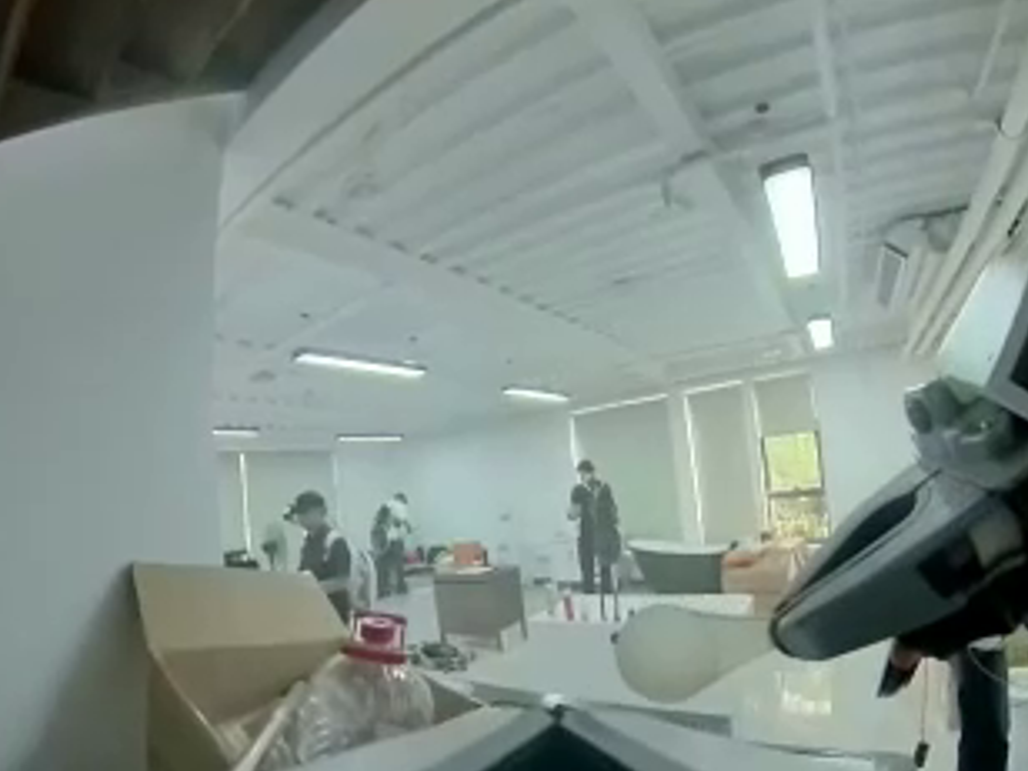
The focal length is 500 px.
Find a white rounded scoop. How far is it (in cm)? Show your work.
Pixel: (669, 655)
Edges: (615, 654), (762, 654)
Span in the image = 762 - 615 = 147 px
Physical span ~ 6.5 cm
Depth = focal length * physical span / span in the image = 500 * 6.5 / 147 = 22.1 cm
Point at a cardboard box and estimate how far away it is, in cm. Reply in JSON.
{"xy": [231, 639], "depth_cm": 106.1}
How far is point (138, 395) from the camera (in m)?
1.04
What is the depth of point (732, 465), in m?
4.41
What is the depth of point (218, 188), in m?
1.25
